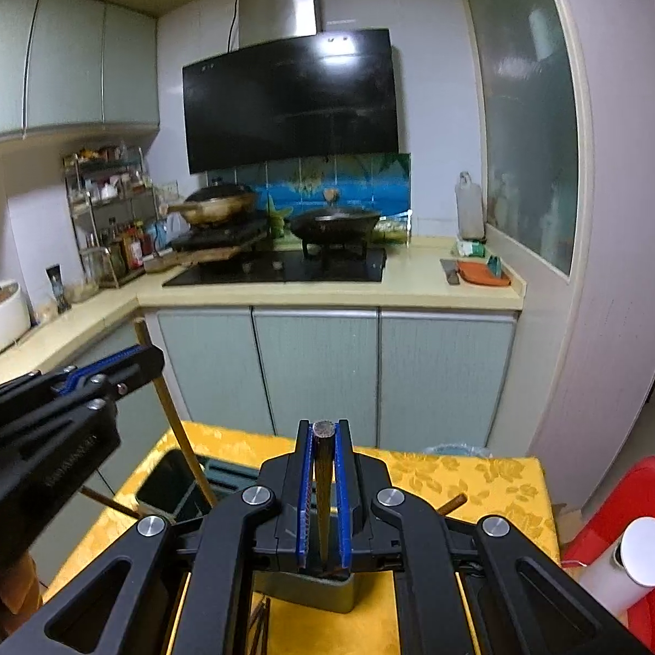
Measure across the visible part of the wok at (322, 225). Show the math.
Physical size ≈ 27.0 cm
Opposite edges: (289, 227), (376, 222)
Size in the image = sqrt((376 - 289)^2 + (227 - 222)^2) = 87 px
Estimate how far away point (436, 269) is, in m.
0.998
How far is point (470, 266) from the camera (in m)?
0.916
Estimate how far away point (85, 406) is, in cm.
10.0
